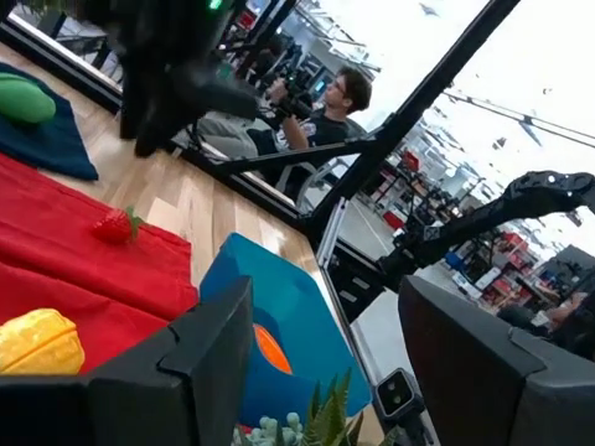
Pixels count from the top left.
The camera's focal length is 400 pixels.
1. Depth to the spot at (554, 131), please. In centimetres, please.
I'd estimate 374.2 centimetres.
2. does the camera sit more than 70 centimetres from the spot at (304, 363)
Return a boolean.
false
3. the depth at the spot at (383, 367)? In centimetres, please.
That's 281.0 centimetres.
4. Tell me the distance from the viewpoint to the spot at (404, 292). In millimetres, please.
102 millimetres, roughly.
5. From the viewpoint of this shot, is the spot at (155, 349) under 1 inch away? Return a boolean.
false
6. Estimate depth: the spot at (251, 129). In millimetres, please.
Roughly 2341 millimetres from the viewpoint.
